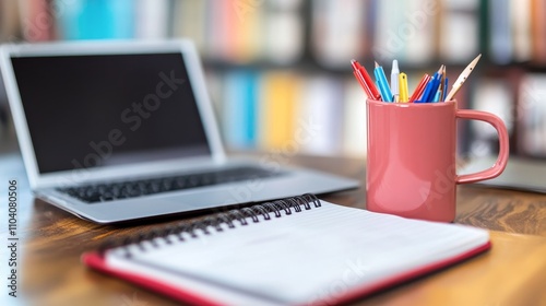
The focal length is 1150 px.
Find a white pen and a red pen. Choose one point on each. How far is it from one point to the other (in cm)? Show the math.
White pen: pixel (394, 80), depth ≈ 101.1 cm
Red pen: pixel (365, 80), depth ≈ 101.5 cm
Offset in the image plane ≈ 2.6 cm
Depth offset = 101.5 - 101.1 = 0.4 cm
Straight-line distance = sqrt(offset in the image plane^2 + depth offset^2) = sqrt(2.6^2 + 0.4^2) = 2.6 cm
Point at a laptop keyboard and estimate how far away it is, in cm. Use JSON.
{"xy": [162, 184], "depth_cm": 115.4}
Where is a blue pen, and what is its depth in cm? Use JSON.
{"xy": [382, 83], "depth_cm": 100.9}
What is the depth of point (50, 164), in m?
1.196
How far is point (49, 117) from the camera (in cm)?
121.3
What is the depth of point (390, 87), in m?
1.023
